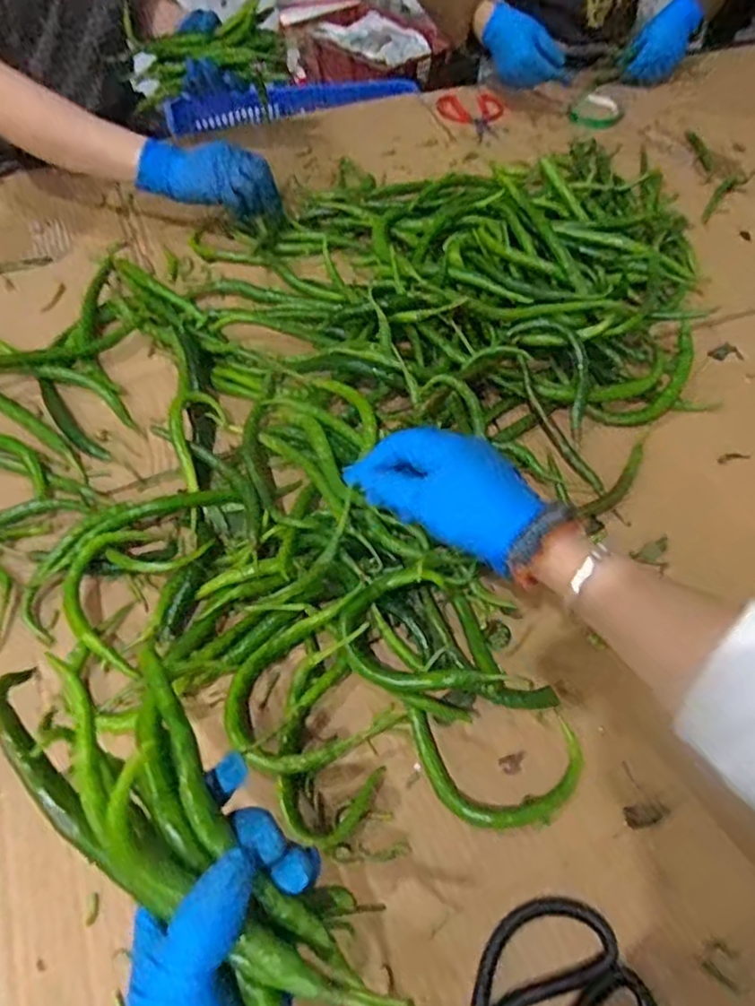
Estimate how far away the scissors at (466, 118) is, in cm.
101.6
